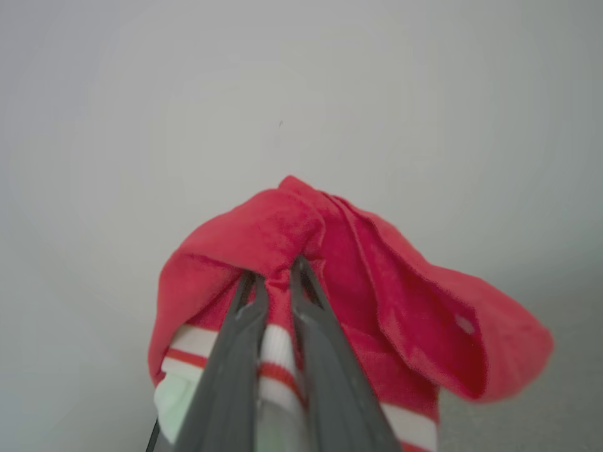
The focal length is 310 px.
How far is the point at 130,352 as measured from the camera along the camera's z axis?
0.725m

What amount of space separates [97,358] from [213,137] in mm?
643

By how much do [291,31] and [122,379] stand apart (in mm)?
894

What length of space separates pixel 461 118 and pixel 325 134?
19.3 centimetres

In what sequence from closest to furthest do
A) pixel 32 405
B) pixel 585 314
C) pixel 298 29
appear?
pixel 298 29 < pixel 585 314 < pixel 32 405

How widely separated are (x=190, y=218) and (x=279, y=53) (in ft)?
0.993

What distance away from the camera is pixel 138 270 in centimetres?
59.7

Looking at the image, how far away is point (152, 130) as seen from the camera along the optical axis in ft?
1.489

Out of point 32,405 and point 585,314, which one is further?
point 32,405

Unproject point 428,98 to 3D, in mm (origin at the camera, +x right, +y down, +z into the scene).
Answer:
(176, -178, 436)

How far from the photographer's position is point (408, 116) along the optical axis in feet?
1.467

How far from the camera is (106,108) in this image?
1.431ft

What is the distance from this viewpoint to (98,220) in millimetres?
537

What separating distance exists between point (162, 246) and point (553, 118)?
0.657m

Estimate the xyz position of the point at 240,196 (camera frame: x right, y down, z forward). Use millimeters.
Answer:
(-100, -49, 508)

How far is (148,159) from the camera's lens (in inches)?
18.80

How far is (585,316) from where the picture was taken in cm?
46.2

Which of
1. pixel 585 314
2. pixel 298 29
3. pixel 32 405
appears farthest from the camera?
pixel 32 405

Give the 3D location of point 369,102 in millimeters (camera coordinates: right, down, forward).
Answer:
(95, -175, 437)

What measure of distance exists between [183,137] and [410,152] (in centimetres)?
34.5

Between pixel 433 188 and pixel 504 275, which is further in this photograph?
pixel 504 275

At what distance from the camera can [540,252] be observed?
570 mm

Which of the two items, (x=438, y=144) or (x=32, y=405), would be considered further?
(x=32, y=405)
